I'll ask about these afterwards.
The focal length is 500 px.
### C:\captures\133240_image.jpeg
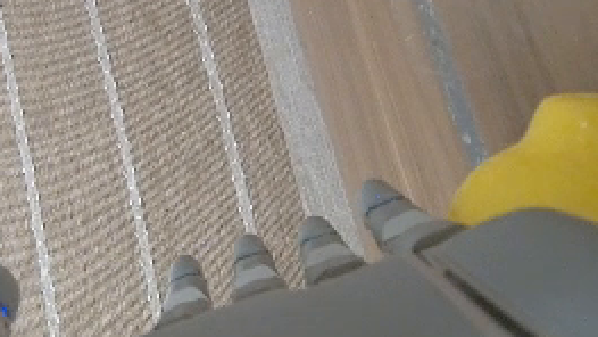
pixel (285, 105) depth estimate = 50.5 centimeters.
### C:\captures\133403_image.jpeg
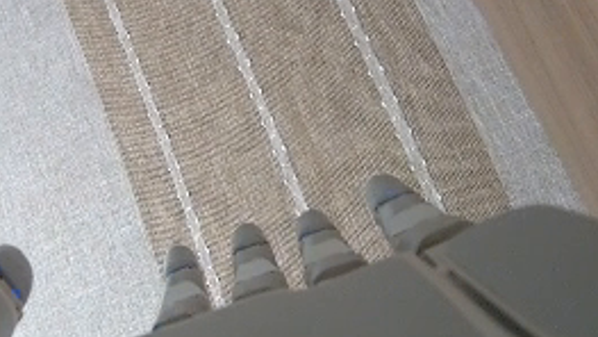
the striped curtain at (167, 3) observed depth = 51.8 centimeters.
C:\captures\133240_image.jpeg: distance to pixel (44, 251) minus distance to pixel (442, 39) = 18.7 centimeters.
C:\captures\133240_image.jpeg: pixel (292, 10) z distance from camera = 51.8 centimeters.
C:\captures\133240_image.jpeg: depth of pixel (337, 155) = 49.2 centimeters.
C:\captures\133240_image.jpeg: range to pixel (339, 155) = 48.5 centimeters.
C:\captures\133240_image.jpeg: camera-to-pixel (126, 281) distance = 45.7 centimeters.
